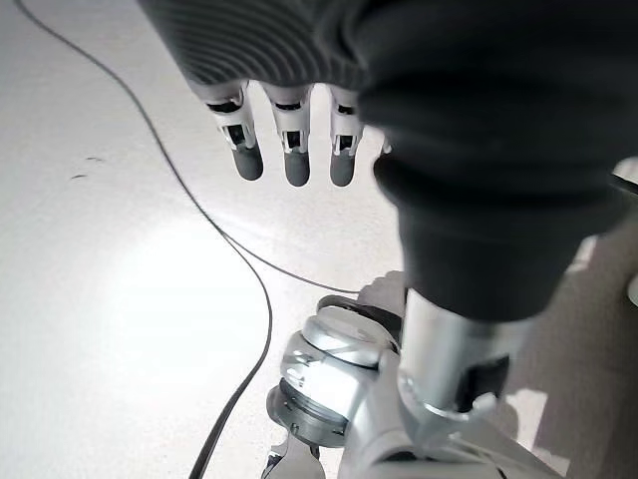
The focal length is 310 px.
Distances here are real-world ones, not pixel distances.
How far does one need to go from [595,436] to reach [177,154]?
1036 mm

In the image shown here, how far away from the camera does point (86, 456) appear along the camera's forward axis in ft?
2.107

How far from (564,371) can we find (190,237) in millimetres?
819

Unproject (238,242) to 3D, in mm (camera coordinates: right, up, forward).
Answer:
(-161, 45, 656)

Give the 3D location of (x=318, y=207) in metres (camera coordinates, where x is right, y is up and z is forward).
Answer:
(0.011, 0.123, 0.658)

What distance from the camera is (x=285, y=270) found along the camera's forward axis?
2.141 feet

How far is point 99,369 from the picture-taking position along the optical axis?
2.167ft

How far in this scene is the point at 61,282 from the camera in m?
0.669

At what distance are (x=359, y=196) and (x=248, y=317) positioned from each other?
35.2 centimetres

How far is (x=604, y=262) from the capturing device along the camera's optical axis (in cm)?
63.1

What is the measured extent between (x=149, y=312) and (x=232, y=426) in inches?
11.64

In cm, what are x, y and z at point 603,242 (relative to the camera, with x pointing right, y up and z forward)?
(60.0, 4.3, 63.7)

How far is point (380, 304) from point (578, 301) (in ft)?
1.314

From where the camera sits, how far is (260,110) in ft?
2.185

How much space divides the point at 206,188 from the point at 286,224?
0.189 m

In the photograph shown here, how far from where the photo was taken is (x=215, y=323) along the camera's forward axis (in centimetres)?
64.8

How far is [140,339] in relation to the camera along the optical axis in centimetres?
65.6

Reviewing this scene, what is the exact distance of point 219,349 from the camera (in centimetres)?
64.4
